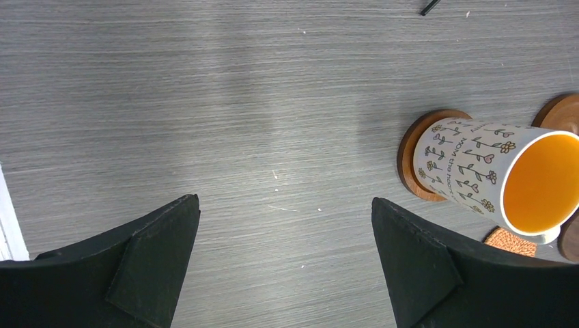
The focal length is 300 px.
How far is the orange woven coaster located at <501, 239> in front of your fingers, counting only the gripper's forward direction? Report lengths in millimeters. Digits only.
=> 97
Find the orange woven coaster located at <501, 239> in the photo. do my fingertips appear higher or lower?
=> Higher.
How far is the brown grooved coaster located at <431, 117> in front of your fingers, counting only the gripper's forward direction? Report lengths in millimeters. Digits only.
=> 168
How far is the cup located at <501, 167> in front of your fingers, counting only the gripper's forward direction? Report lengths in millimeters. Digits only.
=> 60
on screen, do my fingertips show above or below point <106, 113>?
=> Below.
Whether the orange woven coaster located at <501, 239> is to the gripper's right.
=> Yes.
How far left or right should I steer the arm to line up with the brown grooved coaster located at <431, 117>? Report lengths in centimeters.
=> right: 16.0
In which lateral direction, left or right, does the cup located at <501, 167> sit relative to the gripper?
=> right
